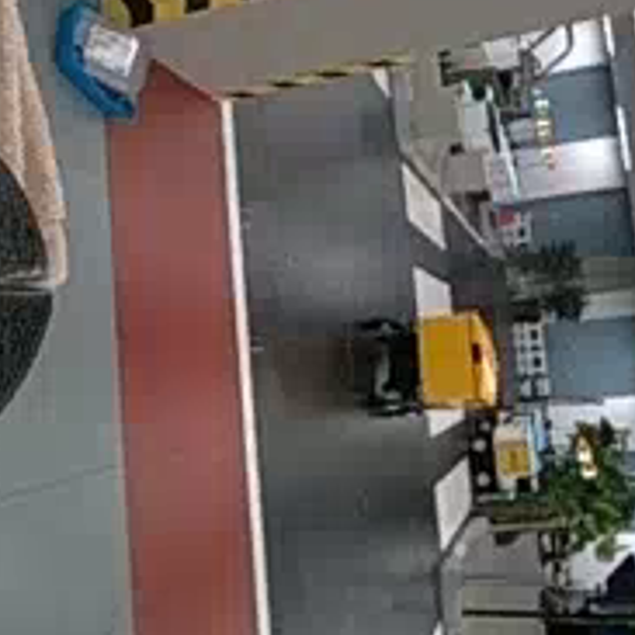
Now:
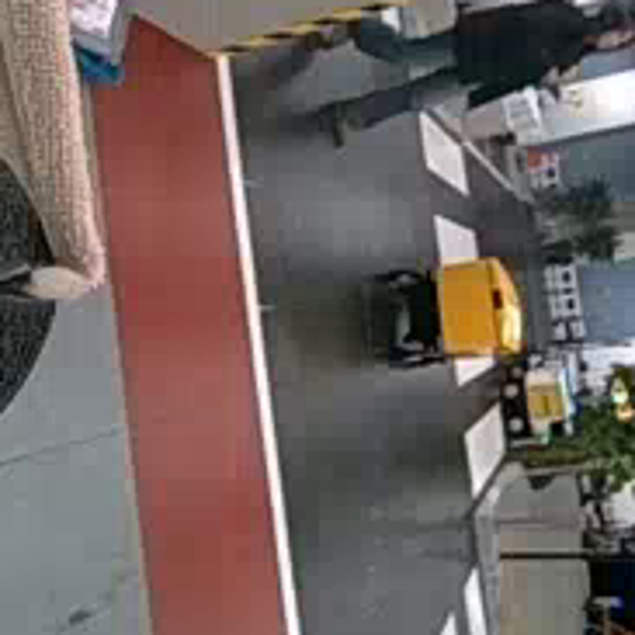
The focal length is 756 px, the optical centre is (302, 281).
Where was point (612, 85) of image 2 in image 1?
[583, 150]
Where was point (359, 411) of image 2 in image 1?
[337, 458]
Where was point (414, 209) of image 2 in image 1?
[394, 260]
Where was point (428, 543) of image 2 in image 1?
[396, 595]
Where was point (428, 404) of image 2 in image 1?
[405, 455]
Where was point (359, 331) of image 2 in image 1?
[341, 378]
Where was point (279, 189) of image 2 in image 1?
[272, 232]
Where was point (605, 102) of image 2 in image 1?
[576, 167]
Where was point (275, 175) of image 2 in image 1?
[269, 219]
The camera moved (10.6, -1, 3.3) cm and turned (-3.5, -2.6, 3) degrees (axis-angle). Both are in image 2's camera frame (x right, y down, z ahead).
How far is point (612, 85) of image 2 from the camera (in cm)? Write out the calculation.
Same point in image 1: (583, 150)
Lens distortion: small
Corrected for the turn = (583, 150) rotated by (3.5, 2.6, -3) degrees = (618, 83)
Disparity in x = 618 − 612 = 6 px, too small to triangulate
Estimated depth ≈ 1245.5 cm
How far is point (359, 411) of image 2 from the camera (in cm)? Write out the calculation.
Same point in image 1: (337, 458)
Lens distortion: small
Corrected for the turn = (337, 458) rotated by (3.5, 2.6, -3) degrees = (379, 408)
Disparity in x = 379 − 359 = 20 px
Pixels from centre = 379 − 302 = 77 px
Depth = (focal length × move right − pixels from centre × move ahead) ÷ disparity = (756 × 10.6 − 77 × 3.3) ÷ 20 = (8013.6 − 254.1) ÷ 20 = 7759.5 ÷ 20 = 388.0 cm
